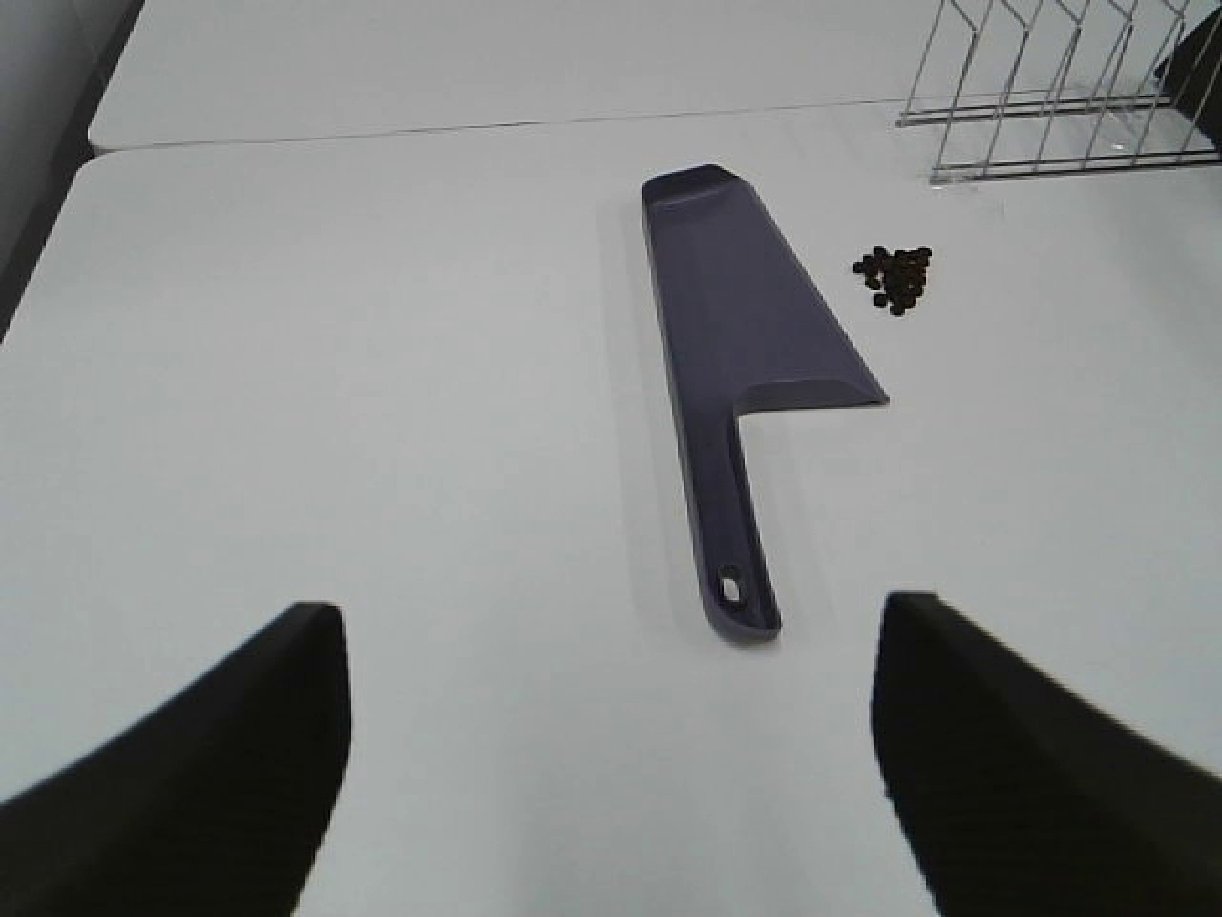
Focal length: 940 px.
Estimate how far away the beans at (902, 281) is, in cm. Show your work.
Real size: about 3.6 cm
Edges: (863, 281), (925, 281)
Size in pixels = 925 - 863 = 62 px
Depth = focal length * real size / size in pixels = 940 * 3.6 / 62 = 54.6 cm
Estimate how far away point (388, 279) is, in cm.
56.6
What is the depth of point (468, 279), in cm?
56.6
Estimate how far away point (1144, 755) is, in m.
0.081
